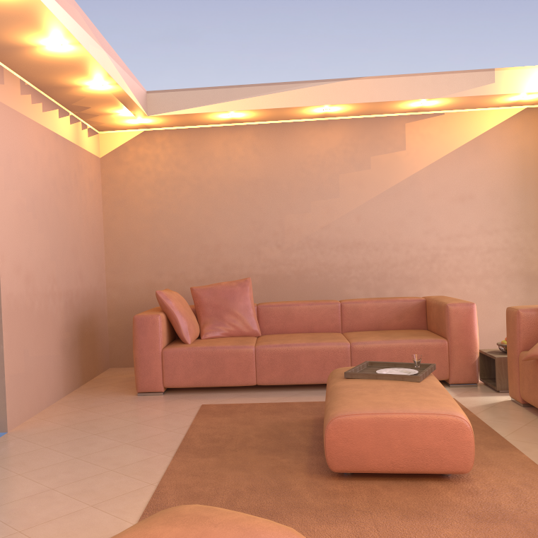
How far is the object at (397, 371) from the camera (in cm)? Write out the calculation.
Edge pixels: (376, 370), (418, 372)
Actual size ≈ 24.6 cm
Size in pixels = √((418 − 376)² + (372 − 370)²) = 42 px
Focal length ≈ 630 px
Depth = focal length × actual size / size in pixels = 630 × 24.6 / 42 = 369.0 cm
